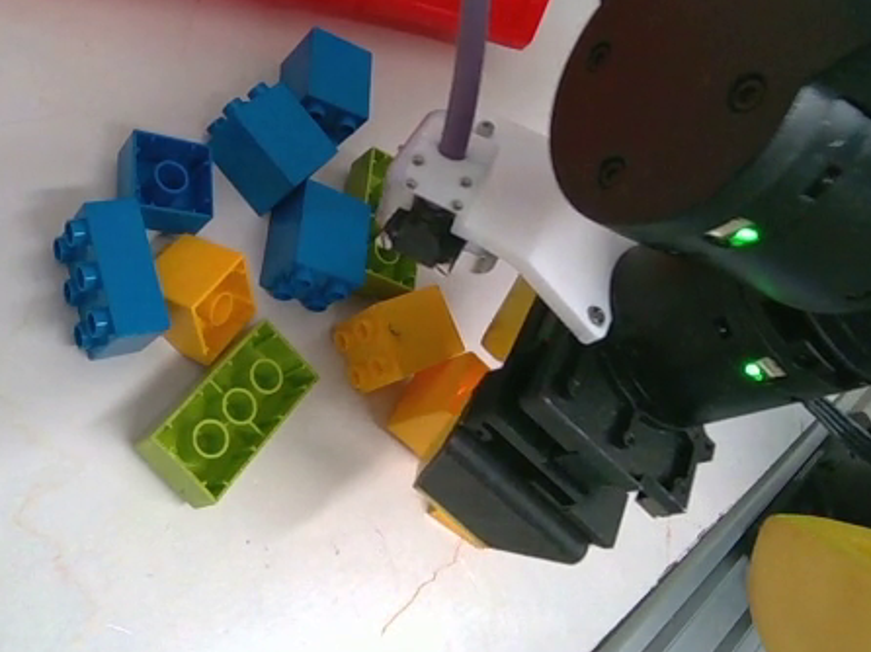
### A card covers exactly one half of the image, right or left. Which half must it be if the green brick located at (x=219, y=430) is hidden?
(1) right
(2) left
2

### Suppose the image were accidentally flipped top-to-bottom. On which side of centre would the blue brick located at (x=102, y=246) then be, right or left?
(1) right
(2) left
2

